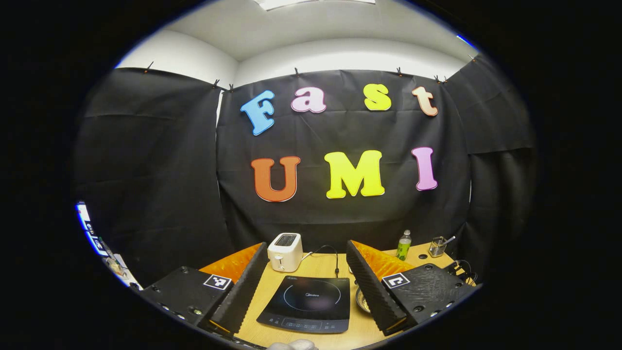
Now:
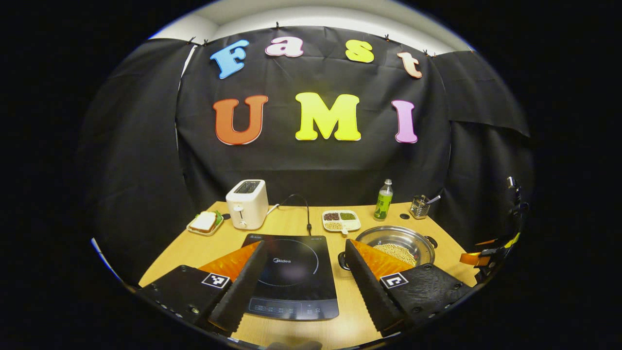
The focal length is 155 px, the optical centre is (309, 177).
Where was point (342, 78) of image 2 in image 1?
[365, 132]
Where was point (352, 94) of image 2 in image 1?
[374, 149]
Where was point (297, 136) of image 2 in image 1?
[328, 195]
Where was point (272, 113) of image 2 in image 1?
[305, 173]
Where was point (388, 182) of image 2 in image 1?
[406, 232]
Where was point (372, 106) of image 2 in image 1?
[394, 159]
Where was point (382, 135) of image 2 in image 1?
[404, 187]
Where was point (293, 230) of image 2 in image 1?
[323, 273]
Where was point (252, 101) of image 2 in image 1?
[286, 162]
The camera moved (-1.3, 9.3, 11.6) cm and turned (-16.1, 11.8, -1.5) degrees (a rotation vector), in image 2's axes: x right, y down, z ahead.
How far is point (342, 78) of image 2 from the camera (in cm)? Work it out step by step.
In image 1: (365, 132)
Lens distortion: too large to triangulate
Estimated depth ≈ 65.2 cm
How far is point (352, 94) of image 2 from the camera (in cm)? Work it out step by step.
In image 1: (374, 149)
Lens distortion: too large to triangulate
Estimated depth ≈ 68.5 cm
